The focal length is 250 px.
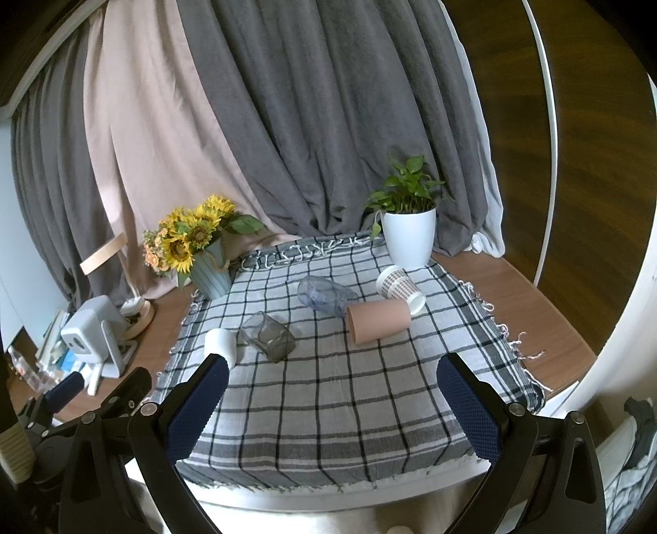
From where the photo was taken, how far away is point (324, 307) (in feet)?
1.670

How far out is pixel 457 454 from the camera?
0.282 m

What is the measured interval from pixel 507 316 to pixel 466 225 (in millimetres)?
274

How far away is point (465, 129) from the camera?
0.459 m

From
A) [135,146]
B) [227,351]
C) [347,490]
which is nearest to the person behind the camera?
[347,490]

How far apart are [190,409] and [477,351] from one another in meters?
0.435

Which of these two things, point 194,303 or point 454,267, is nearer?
point 454,267

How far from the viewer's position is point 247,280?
73.0 centimetres

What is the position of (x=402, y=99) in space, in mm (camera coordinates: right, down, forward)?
(172, -446, 480)

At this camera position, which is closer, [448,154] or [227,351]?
[227,351]

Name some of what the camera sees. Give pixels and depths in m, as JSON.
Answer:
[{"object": "pink cup", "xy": [378, 321], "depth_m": 0.422}]

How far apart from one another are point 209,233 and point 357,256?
1.344 feet

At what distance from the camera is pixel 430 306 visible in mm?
497

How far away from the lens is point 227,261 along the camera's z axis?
2.177 feet

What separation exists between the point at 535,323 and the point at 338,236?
23.27 inches

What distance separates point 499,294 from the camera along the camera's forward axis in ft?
1.580

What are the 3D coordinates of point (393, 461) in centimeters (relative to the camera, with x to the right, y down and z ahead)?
(8.3, 24.2, 27.2)

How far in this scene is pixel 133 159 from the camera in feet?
1.693
